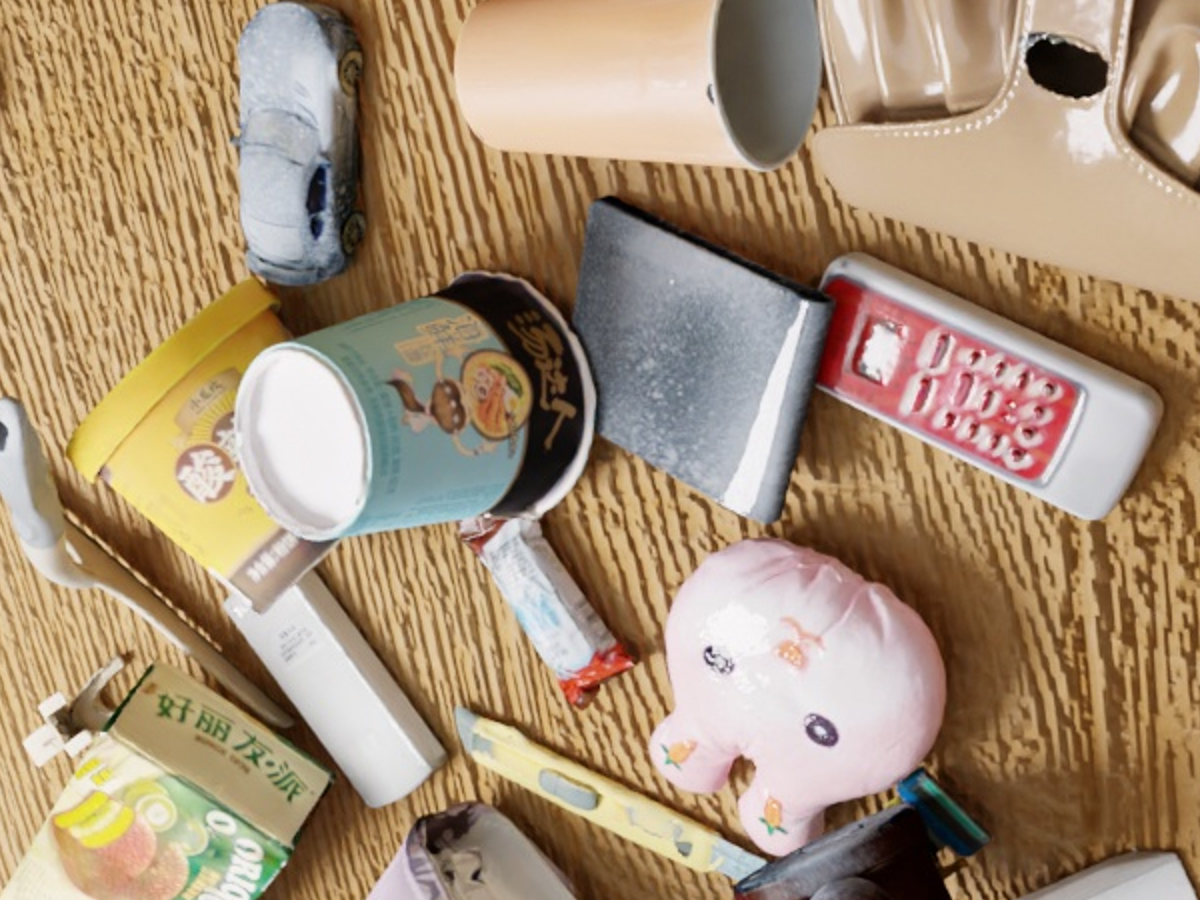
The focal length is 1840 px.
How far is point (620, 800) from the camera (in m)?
0.860
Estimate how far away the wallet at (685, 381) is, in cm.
73.5
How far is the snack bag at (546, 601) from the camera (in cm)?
82.8
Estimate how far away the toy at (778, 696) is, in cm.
77.2
